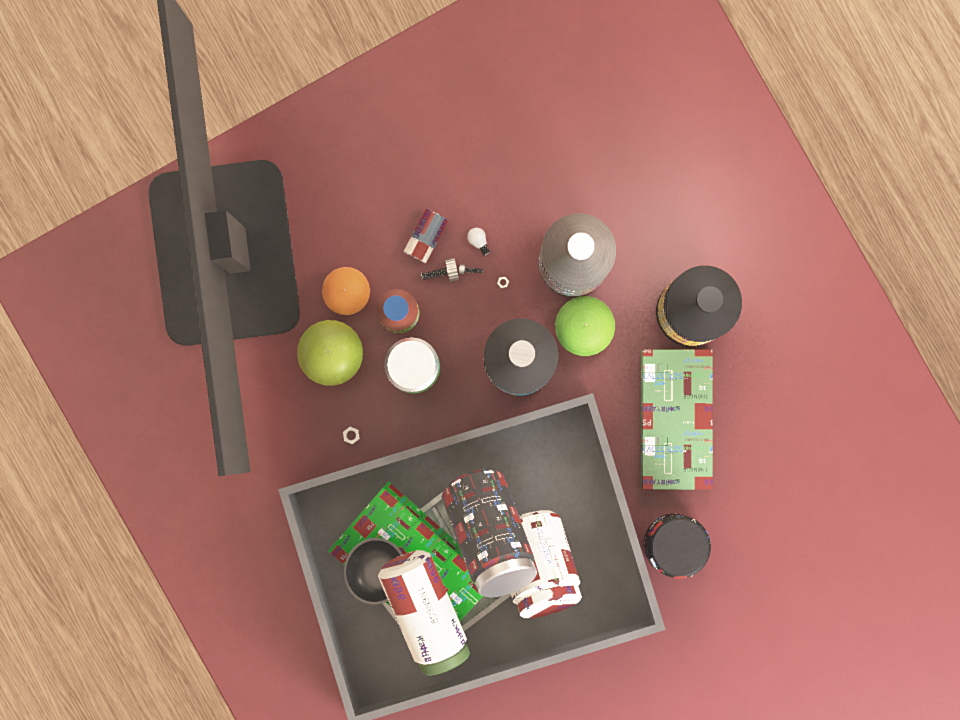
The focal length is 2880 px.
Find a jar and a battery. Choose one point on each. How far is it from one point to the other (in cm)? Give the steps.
Jar: pixel (677, 545), depth ≈ 349.8 cm
Battery: pixel (426, 236), depth ≈ 359.4 cm
Gap in the image plane ≈ 48.8 cm
Depth gap = 359.4 - 349.8 = 9.6 cm
Straight-line distance = √(gap in the image plane² + depth gap²) = √(48.8² + 9.6²) = 49.7 cm
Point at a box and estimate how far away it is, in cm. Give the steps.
Pixel: (676, 419)
Opposite edges: (676, 349), (676, 489)
Span in pixels = 489 - 349 = 140 px
True span ≈ 17.4 cm
Depth = focal length · true span / span in pixels = 2880 · 17.4 / 140 = 357.9 cm
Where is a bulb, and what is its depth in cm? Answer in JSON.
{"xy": [478, 240], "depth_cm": 360.6}
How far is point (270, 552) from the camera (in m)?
3.616
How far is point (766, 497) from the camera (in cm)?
361.7
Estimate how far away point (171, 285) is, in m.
3.616
